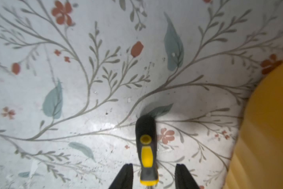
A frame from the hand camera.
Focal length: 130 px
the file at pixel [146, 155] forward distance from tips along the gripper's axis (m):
0.008
